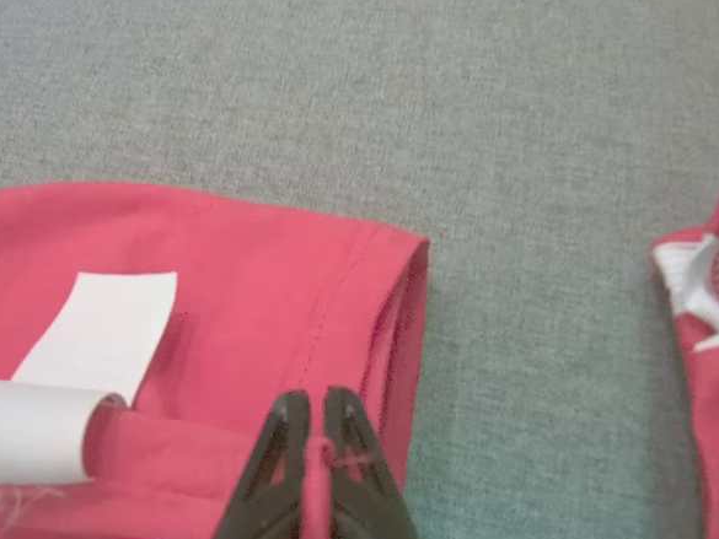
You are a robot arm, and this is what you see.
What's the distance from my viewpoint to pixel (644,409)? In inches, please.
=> Estimated at 5.9in.
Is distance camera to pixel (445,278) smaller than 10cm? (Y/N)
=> N
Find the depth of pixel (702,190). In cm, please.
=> Close to 18.2cm.
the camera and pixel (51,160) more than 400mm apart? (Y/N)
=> N
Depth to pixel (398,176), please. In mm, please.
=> 185mm, roughly.
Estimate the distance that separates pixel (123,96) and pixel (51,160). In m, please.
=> 0.033m
